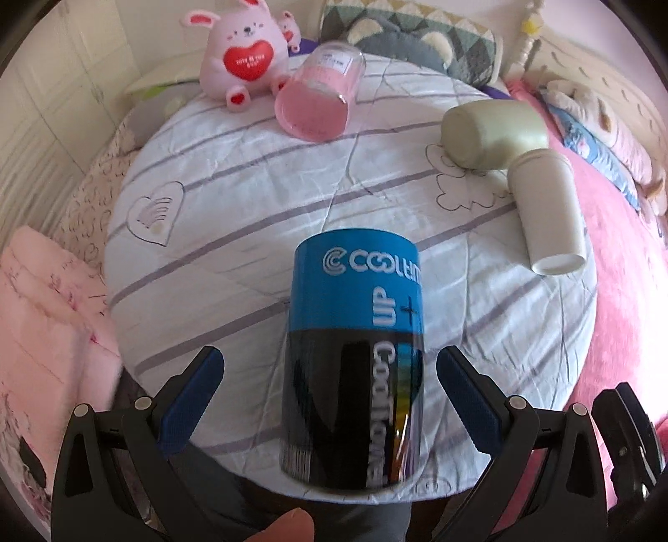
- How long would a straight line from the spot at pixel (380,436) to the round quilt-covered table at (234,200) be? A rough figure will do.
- Roughly 18 cm.
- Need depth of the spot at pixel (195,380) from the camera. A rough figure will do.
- Roughly 8 cm.
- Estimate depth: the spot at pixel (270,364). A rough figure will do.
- Roughly 14 cm.
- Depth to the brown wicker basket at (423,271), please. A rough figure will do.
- Brown wicker basket not visible.
